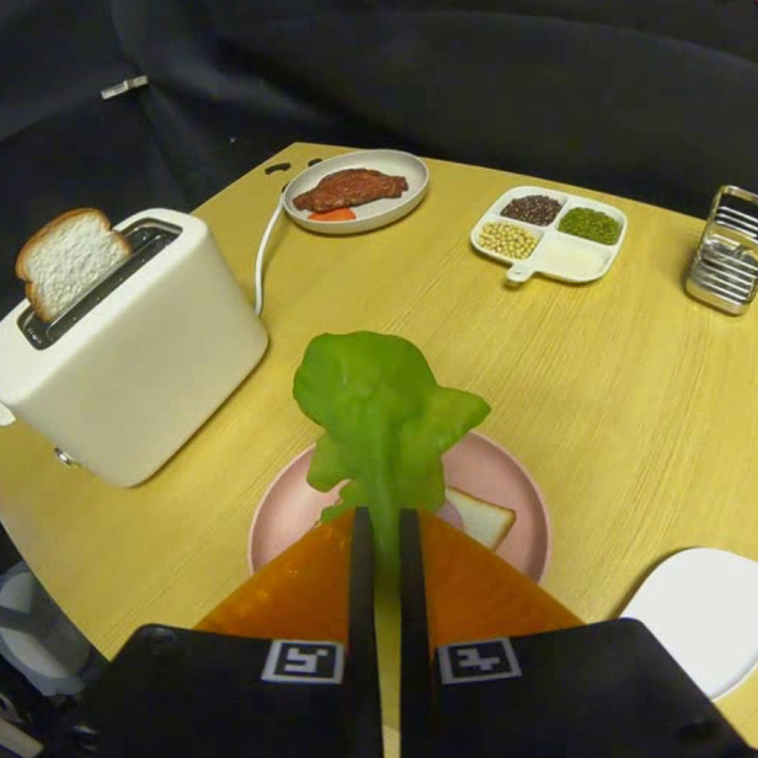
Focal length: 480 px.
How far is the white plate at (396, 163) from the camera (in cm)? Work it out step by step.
Physical size ≈ 21.0 cm
Edge pixels: (283, 210), (429, 174)
Size in the image = √((429 - 283)² + (210 - 174)²) = 150 px
Depth = focal length · physical size / size in the image = 480 · 21.0 / 150 = 67.2 cm
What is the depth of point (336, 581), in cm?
9.7
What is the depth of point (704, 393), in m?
0.341
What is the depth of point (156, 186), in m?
0.953
